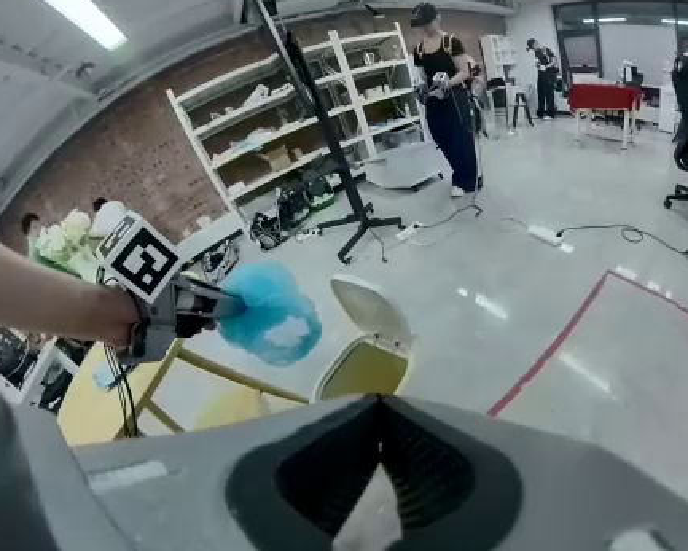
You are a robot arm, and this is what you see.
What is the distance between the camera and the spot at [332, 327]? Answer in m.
roughly 1.318 m

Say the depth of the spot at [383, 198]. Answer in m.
roughly 2.493 m

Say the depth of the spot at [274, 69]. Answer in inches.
roughly 98.2 in

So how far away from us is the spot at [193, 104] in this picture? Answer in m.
roughly 2.412 m

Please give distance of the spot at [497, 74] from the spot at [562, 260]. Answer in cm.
roughly 523.2 cm

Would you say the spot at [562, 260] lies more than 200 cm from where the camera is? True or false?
false

